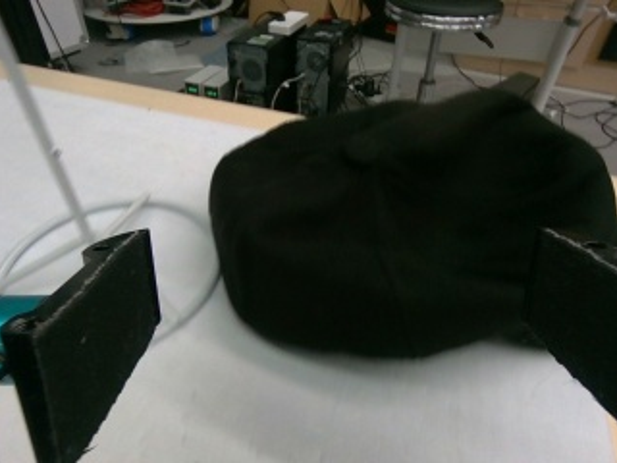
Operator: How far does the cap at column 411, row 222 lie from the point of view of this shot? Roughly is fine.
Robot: Approximately 21 centimetres.
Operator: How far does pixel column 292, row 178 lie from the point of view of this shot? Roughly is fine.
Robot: Approximately 23 centimetres.
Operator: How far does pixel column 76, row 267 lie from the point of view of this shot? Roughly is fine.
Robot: Approximately 26 centimetres.
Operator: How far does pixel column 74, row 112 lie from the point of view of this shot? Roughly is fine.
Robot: Approximately 42 centimetres.
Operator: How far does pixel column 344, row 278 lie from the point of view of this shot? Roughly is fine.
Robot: Approximately 20 centimetres.
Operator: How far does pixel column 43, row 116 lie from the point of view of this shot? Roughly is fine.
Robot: Approximately 41 centimetres.
